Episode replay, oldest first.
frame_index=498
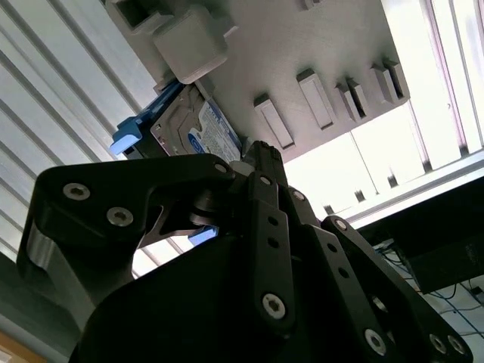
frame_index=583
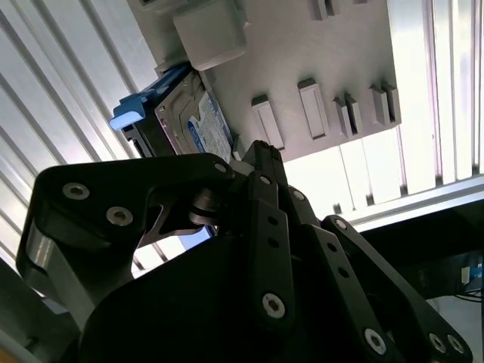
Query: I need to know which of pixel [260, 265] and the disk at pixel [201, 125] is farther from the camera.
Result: The disk at pixel [201, 125]
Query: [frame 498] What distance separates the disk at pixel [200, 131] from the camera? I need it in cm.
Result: Approx. 21.5 cm
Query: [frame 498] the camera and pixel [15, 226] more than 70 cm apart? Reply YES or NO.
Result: NO
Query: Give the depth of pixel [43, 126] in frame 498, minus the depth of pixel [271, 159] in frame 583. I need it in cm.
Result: 17.0 cm
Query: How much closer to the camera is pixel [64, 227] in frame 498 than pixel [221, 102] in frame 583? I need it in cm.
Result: 22.3 cm
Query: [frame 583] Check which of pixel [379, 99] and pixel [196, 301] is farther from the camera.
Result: Pixel [379, 99]
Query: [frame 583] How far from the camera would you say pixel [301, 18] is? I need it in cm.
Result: Approx. 25.7 cm
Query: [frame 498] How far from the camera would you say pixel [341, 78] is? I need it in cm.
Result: Approx. 28.1 cm
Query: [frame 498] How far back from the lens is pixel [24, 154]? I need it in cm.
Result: Approx. 33.4 cm
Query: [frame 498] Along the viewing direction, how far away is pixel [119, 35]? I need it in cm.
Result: Approx. 27.2 cm
